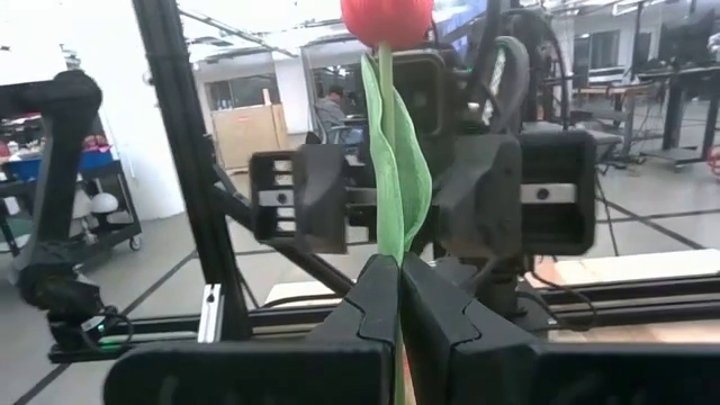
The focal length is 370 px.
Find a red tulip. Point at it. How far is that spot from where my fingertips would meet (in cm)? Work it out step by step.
Where the fingertips would meet: pixel (396, 266), depth ≈ 10.9 cm
Red tulip: pixel (386, 20), depth ≈ 11.8 cm
Forward = object depth - fingertip depth = 11.8 - 10.9 = 0.9 cm
Right of the fingertips ≈ -0.2 cm
Down from the fingertips ≈ -7.8 cm
Straight-line distance = √(forward² + right² + down²) = √(0.9² + (-0.2)² + (-7.8)²) = 7.9 cm
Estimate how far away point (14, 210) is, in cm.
297.8
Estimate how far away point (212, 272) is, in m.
0.46
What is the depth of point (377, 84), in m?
0.12
